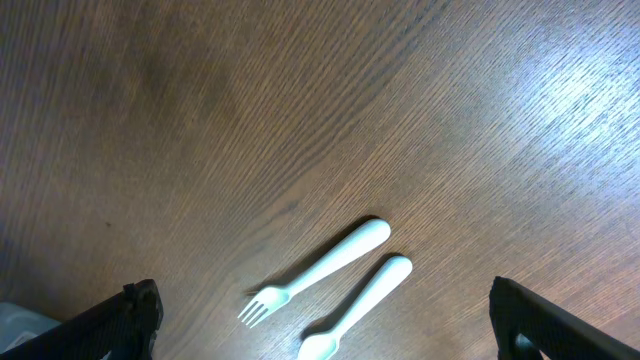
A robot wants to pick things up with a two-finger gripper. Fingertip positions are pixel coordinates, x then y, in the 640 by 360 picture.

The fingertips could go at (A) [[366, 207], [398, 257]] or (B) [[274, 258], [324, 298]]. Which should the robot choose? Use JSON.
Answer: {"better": "B", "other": "slips"}

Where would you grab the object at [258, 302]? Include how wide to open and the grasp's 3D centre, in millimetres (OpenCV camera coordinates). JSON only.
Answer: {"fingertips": [[293, 261], [321, 285]], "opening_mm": 35, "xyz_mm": [-8, 80, 274]}

